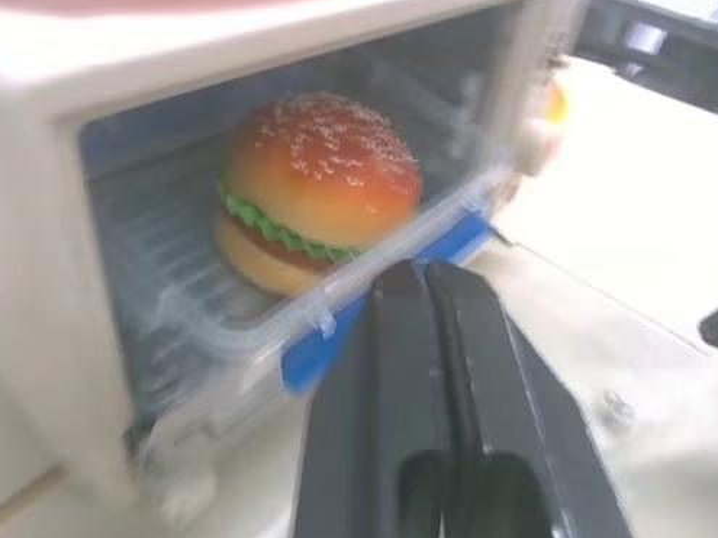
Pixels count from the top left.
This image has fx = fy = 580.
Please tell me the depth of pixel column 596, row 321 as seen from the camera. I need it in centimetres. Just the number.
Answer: 34.9
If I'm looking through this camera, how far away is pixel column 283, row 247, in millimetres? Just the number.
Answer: 240
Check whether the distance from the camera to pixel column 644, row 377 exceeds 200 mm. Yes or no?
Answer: Yes.
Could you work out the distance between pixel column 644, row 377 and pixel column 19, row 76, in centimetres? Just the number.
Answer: 32.3
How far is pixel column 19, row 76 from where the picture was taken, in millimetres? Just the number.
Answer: 106
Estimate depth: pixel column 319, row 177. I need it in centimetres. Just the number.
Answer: 22.7
